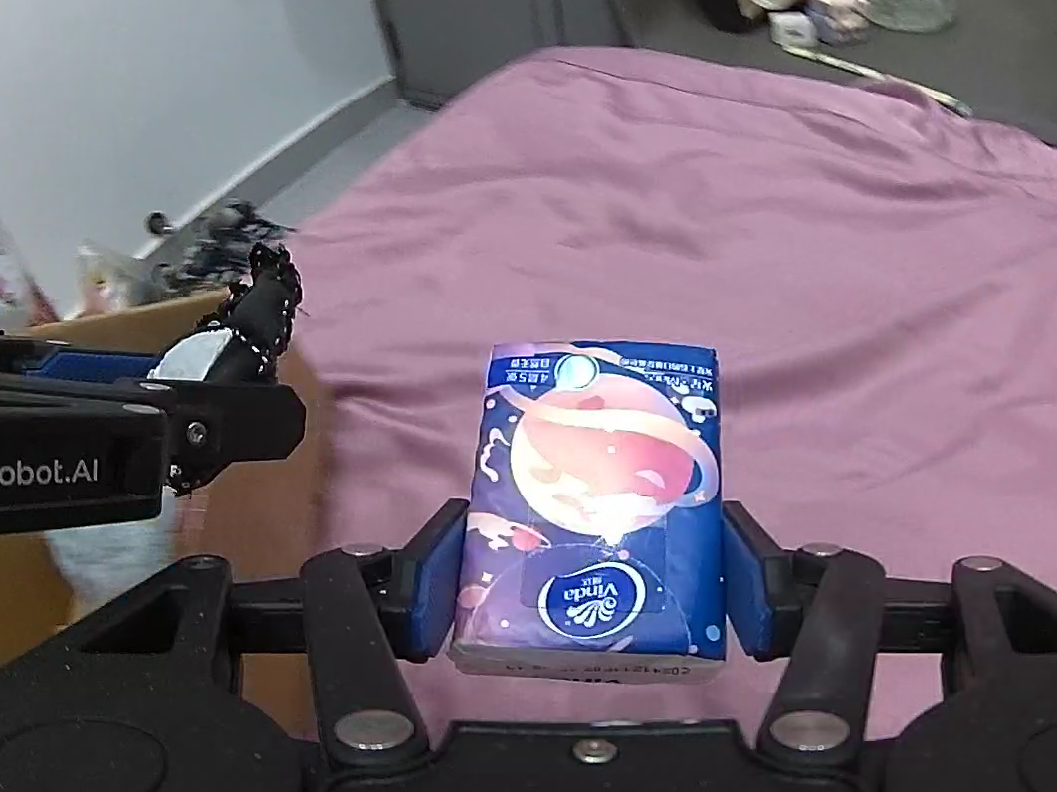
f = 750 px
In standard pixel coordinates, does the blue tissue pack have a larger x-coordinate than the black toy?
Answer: Yes
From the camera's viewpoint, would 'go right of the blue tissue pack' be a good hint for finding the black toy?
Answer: No
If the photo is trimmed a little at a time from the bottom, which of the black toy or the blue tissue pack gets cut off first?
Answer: The blue tissue pack
